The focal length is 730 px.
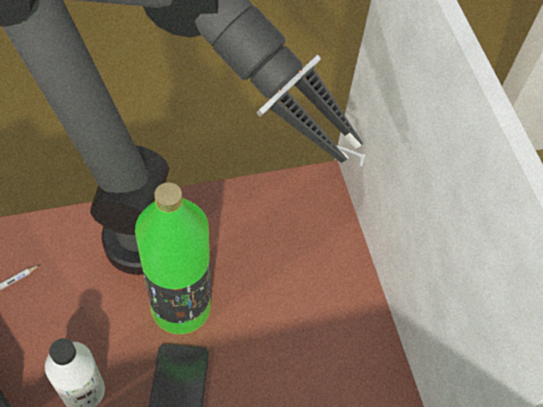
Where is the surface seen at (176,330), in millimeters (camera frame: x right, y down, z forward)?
(-137, 182, 1042)

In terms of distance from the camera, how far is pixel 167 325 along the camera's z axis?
1033 mm

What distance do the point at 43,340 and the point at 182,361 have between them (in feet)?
0.665

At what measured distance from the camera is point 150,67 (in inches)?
98.77

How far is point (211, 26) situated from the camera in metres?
0.797

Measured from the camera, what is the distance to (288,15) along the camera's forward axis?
268.0 cm

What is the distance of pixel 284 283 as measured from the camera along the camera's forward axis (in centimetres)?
110.7

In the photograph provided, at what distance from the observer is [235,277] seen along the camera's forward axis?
43.58 inches

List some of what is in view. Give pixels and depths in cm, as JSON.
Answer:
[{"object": "bottle", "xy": [175, 260], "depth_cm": 85.7}]

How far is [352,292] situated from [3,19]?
0.644 m

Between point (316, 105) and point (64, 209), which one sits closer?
point (316, 105)

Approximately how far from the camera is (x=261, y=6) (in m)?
2.698

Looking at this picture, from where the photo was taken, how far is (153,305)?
1.006 metres

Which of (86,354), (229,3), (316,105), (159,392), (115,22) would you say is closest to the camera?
(229,3)

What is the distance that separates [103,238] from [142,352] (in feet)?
0.599

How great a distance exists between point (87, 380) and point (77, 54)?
16.00 inches

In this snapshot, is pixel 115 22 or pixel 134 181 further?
pixel 115 22

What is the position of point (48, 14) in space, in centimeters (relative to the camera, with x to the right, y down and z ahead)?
(-21.9, -18.5, 71.2)
